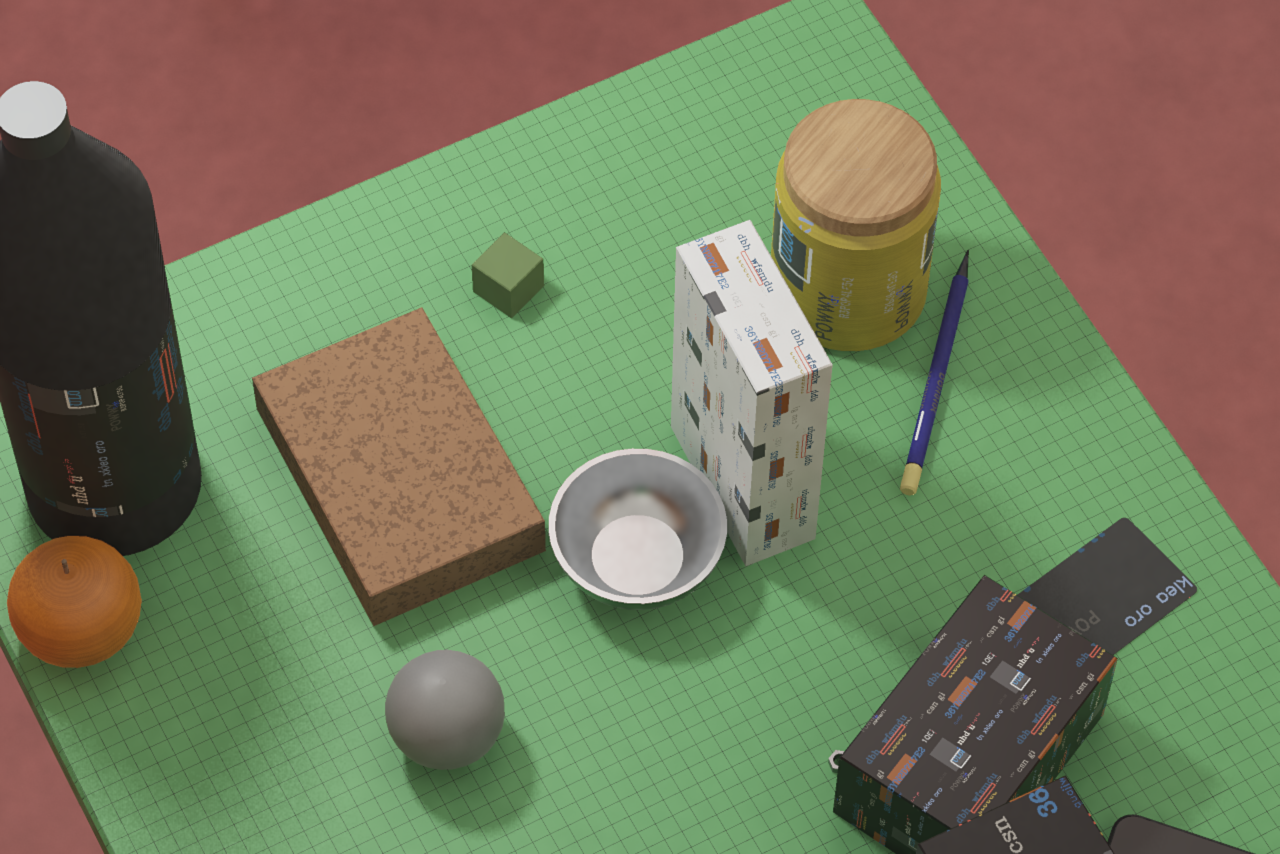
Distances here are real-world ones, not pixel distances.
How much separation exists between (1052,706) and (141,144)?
4.876 feet

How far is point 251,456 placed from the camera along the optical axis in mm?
1855

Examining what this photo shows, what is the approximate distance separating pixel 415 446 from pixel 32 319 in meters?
0.25

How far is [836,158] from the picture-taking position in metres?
1.81

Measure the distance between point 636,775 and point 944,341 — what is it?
0.944 ft

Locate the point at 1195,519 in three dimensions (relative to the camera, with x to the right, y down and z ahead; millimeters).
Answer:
(276, 46, 1841)

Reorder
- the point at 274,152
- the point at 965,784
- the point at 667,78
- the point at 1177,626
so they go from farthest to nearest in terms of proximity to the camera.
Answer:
the point at 274,152 → the point at 667,78 → the point at 1177,626 → the point at 965,784

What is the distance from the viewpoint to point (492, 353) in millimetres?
1888

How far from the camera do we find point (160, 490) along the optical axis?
1792 mm

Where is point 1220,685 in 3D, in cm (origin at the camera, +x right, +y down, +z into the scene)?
(28.1, 12.5, 179.2)

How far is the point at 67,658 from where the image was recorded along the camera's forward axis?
5.775 feet

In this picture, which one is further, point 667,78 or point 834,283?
point 667,78

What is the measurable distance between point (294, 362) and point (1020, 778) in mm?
424

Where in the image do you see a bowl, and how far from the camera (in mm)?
[637,528], 1831 mm

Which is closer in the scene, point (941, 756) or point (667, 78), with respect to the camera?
point (941, 756)

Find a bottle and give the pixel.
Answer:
[88, 335]

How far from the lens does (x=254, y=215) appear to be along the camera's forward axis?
9.824 feet

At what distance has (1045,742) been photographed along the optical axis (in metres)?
1.71

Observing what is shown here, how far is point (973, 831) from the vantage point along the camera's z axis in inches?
60.30
